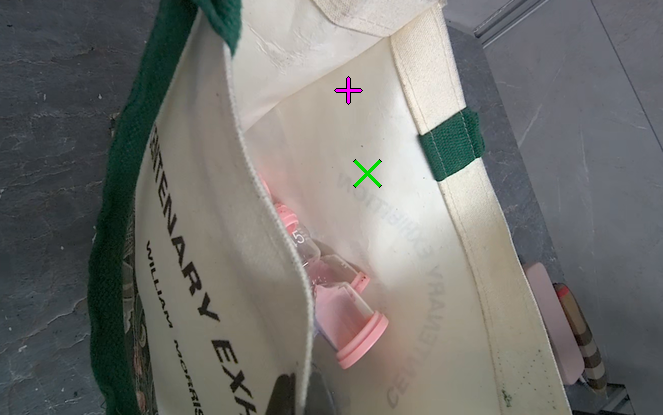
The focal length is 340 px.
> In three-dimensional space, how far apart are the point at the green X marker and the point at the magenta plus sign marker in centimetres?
5.7 centimeters
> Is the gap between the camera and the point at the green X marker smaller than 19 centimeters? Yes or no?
no
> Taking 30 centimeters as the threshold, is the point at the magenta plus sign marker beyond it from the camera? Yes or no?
no
